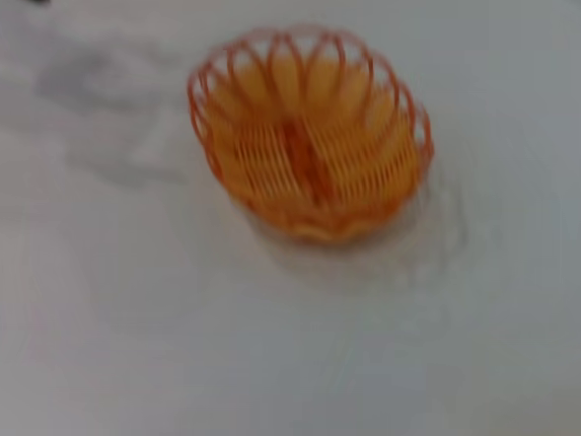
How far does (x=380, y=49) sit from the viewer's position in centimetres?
45.3

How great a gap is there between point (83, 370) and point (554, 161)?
11.22 inches

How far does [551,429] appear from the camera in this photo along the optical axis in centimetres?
24.5

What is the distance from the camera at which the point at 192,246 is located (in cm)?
32.4

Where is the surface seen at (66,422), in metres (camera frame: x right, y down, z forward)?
(-0.095, 0.087, 0.259)

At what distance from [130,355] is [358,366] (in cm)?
10.5

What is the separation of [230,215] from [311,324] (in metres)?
0.087

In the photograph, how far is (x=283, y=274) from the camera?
30.8 cm

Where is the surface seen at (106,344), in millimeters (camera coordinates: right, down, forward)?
(-87, 60, 284)

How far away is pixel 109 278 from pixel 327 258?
0.113 metres

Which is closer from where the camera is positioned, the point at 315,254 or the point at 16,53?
the point at 315,254

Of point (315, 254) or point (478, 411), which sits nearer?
point (478, 411)

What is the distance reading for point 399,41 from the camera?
0.460 meters

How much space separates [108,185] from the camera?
0.361 metres

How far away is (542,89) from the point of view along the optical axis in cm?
40.9

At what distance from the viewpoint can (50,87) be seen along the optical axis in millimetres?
438

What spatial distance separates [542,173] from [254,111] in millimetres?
179

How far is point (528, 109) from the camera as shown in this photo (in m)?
0.394

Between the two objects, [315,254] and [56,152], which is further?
[56,152]

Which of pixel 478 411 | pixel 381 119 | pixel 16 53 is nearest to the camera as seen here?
pixel 478 411

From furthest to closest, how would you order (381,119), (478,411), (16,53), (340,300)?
(16,53)
(381,119)
(340,300)
(478,411)

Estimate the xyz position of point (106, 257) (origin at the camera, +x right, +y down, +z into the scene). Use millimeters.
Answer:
(-98, 21, 322)

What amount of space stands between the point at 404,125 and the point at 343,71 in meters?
0.062
